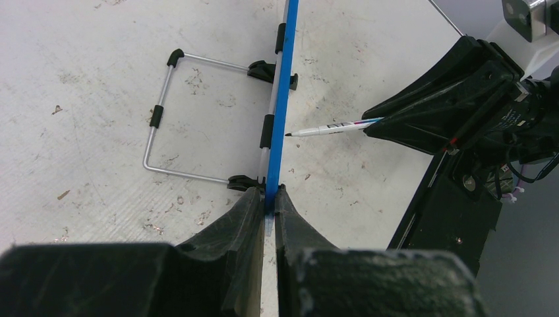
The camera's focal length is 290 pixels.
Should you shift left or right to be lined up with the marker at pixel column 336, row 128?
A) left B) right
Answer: B) right
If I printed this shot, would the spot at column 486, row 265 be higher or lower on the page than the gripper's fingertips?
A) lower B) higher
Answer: A) lower
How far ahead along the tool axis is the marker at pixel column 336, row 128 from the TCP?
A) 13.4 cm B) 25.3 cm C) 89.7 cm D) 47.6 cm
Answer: A) 13.4 cm
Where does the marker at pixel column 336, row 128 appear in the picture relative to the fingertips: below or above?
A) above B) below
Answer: A) above
